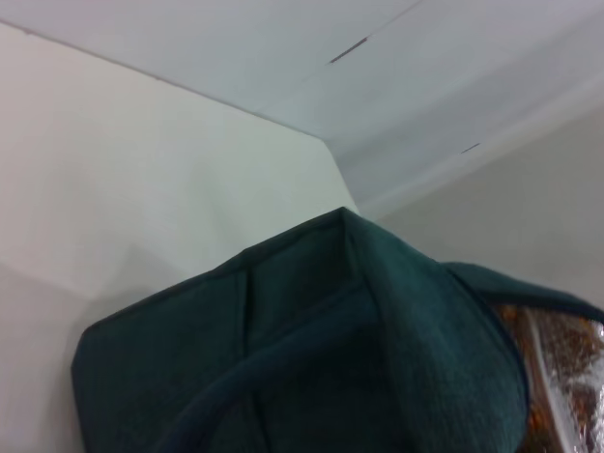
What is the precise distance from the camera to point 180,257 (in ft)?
1.362

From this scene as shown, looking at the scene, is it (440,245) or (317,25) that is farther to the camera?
(440,245)

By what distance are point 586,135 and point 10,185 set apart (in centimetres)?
126.8

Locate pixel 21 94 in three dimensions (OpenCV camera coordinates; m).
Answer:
(-0.168, -0.080, 0.355)

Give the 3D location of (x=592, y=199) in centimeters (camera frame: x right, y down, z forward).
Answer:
(63.2, -5.9, 130.3)

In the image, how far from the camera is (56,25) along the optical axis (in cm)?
39.1

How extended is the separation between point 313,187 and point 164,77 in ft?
0.845

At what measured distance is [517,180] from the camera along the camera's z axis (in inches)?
53.39

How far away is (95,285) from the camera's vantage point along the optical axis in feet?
1.096

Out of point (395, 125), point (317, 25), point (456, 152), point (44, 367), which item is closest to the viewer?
point (44, 367)

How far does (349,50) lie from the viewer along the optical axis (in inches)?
23.38

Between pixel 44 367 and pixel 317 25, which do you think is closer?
pixel 44 367

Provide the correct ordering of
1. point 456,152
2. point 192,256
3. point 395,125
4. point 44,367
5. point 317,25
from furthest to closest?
1. point 456,152
2. point 395,125
3. point 317,25
4. point 192,256
5. point 44,367

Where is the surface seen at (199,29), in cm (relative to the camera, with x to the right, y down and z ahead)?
(-7.9, -15.3, 45.9)

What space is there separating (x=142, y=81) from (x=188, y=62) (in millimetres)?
43

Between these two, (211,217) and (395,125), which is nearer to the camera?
(211,217)

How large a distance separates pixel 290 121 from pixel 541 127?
765 mm

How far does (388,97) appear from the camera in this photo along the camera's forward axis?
2.501 ft

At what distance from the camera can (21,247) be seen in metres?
0.303

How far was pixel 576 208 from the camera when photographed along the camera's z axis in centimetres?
131.5

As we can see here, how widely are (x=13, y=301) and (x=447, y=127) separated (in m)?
0.834

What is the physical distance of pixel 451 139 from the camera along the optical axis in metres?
1.078

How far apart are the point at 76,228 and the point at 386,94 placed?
499mm
